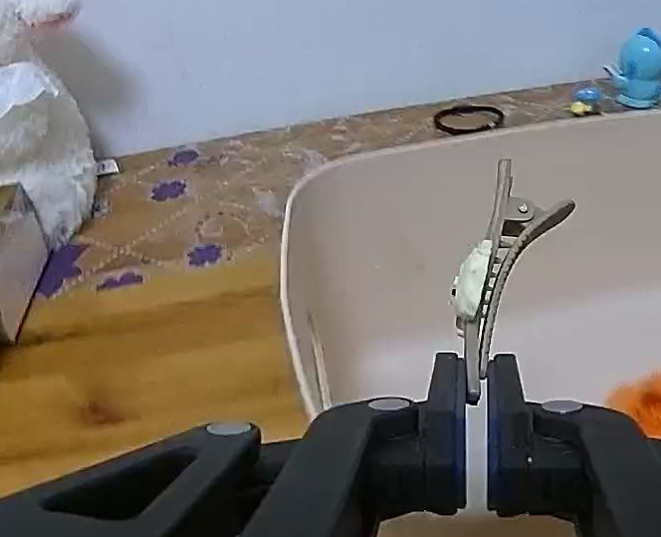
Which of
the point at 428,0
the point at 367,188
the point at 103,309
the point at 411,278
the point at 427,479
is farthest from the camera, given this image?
the point at 428,0

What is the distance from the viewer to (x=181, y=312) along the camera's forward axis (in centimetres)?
44.9

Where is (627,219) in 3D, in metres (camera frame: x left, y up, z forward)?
(-0.156, 0.024, 0.369)

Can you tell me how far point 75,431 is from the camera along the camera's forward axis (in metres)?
0.375

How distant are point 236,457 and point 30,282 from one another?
430 millimetres

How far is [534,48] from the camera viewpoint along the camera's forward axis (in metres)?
0.653

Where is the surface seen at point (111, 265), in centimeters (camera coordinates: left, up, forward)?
(15.1, 0.0, 49.8)

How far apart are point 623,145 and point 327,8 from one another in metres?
0.334

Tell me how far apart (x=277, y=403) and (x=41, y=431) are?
0.132 m

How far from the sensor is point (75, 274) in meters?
0.493

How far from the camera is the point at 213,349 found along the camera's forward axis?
0.419 meters

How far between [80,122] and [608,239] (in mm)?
408

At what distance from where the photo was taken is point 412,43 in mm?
632

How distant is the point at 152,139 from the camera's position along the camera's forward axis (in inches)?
25.18

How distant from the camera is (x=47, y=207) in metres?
0.505

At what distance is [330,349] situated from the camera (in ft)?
1.156

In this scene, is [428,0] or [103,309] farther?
[428,0]

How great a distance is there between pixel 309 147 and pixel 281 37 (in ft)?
0.321

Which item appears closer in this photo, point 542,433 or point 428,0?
point 542,433

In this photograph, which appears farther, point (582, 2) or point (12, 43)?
point (582, 2)

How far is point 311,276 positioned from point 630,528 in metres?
0.260

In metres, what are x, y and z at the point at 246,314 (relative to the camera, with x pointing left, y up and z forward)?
(0.050, -0.027, 0.441)

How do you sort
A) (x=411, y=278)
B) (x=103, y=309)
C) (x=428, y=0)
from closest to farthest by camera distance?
(x=411, y=278)
(x=103, y=309)
(x=428, y=0)
